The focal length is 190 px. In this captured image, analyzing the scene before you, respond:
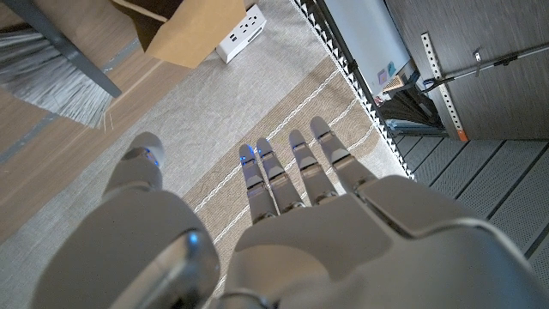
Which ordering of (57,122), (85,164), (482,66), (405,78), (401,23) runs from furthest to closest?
(405,78) > (401,23) > (482,66) > (85,164) > (57,122)

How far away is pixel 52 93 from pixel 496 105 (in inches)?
76.57

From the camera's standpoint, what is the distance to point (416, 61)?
1.361 metres

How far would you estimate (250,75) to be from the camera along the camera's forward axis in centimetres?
54.8

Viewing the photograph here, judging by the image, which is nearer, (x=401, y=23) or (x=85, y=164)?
(x=85, y=164)

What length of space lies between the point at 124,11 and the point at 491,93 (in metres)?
1.824

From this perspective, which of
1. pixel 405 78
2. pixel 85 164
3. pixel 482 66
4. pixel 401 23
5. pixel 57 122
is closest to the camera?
pixel 57 122

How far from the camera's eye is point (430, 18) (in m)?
1.146

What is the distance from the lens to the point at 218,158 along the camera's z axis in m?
0.561

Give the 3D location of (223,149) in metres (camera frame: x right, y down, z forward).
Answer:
(-0.139, -0.025, 0.560)

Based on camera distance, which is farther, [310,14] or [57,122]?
[310,14]

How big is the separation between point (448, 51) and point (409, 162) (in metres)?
0.866

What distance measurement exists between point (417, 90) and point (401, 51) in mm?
333

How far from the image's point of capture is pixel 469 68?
1.178 metres

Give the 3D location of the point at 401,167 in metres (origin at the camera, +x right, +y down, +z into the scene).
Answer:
(0.487, 0.030, 0.709)

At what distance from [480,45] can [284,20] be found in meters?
1.280

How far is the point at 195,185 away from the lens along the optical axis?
558 millimetres

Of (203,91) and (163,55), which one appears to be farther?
(203,91)

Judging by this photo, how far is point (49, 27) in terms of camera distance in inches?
5.78

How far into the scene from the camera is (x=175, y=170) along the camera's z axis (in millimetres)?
542

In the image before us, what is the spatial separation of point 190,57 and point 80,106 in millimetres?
139

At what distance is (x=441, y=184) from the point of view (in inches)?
57.50

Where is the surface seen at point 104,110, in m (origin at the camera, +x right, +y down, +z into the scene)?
(-0.219, -0.059, 0.251)
